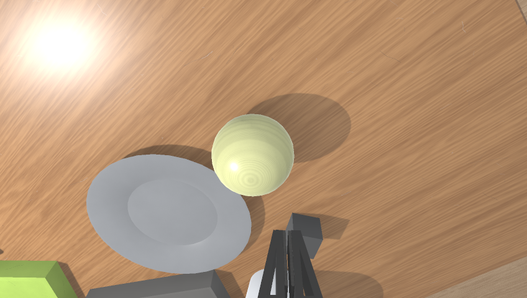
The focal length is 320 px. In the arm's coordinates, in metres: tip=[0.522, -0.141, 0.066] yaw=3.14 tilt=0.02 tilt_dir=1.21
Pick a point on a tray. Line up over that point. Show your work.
Tray: pixel (33, 273)
Going straight down, the gripper lands at: (281, 90)
Offset right in the picture: about -0.288 m
Offset up in the picture: about -0.228 m
Picture right, in the arm's axes = (cos(yaw), sin(yaw)) = (cos(3.14), sin(3.14)) = (-1.000, 0.002)
Picture up, in the arm's axes = (-sin(yaw), cos(yaw)) = (-0.002, -1.000)
Move = offset right * picture right + offset up * picture up = -0.288 * (-1.000, 0.002) + (-0.228) * (-0.002, -1.000) = (0.288, 0.227) m
Target = tip + move = (0.522, -0.141) + (0.288, 0.227) = (0.810, 0.086) m
Distance to move = sqrt(0.288^2 + 0.227^2) = 0.367 m
Lined up already (within 0.02 m)? 0.367 >= 0.02, so no
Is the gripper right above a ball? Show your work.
Ball: pixel (252, 154)
Going straight down, the gripper lands at: (281, 90)
Offset right in the picture: about -0.020 m
Offset up in the picture: about -0.024 m
Picture right, in the arm's axes = (cos(yaw), sin(yaw)) = (cos(3.14), sin(3.14)) = (-1.000, 0.002)
Picture up, in the arm's axes = (-sin(yaw), cos(yaw)) = (-0.002, -1.000)
Move = offset right * picture right + offset up * picture up = -0.020 * (-1.000, 0.002) + (-0.024) * (-0.002, -1.000) = (0.020, 0.024) m
Target = tip + move = (0.522, -0.141) + (0.020, 0.024) = (0.542, -0.117) m
Distance to move = sqrt(0.020^2 + 0.024^2) = 0.031 m
Lined up (within 0.02 m)? 0.031 >= 0.02, so no
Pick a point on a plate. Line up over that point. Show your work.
Plate: pixel (168, 214)
Going straight down, the gripper lands at: (281, 90)
Offset right in the picture: about -0.116 m
Offset up in the picture: about -0.140 m
Picture right, in the arm's axes = (cos(yaw), sin(yaw)) = (cos(3.14), sin(3.14)) = (-1.000, 0.002)
Picture up, in the arm's axes = (-sin(yaw), cos(yaw)) = (-0.002, -1.000)
Move = offset right * picture right + offset up * picture up = -0.116 * (-1.000, 0.002) + (-0.140) * (-0.002, -1.000) = (0.116, 0.140) m
Target = tip + move = (0.522, -0.141) + (0.116, 0.140) = (0.638, -0.001) m
Distance to move = sqrt(0.116^2 + 0.140^2) = 0.182 m
Lined up already (within 0.02 m)? 0.182 >= 0.02, so no
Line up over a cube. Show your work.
Cube: pixel (307, 231)
Going straight down, the gripper lands at: (281, 90)
Offset right in the picture: about 0.031 m
Offset up in the picture: about -0.140 m
Picture right, in the arm's axes = (cos(yaw), sin(yaw)) = (cos(3.14), sin(3.14)) = (-1.000, 0.002)
Picture up, in the arm's axes = (-sin(yaw), cos(yaw)) = (-0.002, -1.000)
Move = offset right * picture right + offset up * picture up = 0.031 * (-1.000, 0.002) + (-0.140) * (-0.002, -1.000) = (-0.031, 0.140) m
Target = tip + move = (0.522, -0.141) + (-0.031, 0.140) = (0.491, -0.001) m
Distance to move = sqrt((-0.031)^2 + 0.140^2) = 0.143 m
Lined up already (within 0.02 m)? 0.143 >= 0.02, so no
